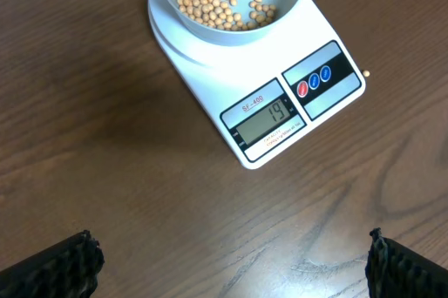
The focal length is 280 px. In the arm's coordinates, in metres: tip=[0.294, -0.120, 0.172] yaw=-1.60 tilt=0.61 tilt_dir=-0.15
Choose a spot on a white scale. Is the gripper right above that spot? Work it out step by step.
White scale: at (272, 84)
Where the gripper would land: (219, 217)
Gap right in the picture: about 0.047 m
Gap up in the picture: about 0.125 m
Picture right, in the arm's axes = (cos(yaw), sin(yaw)) = (cos(-1.60), sin(-1.60)) = (-0.029, -1.000)
Picture up, in the arm's axes = (-sin(yaw), cos(yaw)) = (1.000, -0.029)
Move = gap right * picture right + gap up * picture up = 0.047 * (-0.029, -1.000) + 0.125 * (1.000, -0.029) = (0.124, -0.051) m
Target = tip + move = (0.294, -0.120) + (0.124, -0.051) = (0.418, -0.171) m
Length of the move = sqrt(0.124^2 + (-0.051)^2) = 0.134 m
Lined up (within 0.02 m)? 0.134 >= 0.02, so no
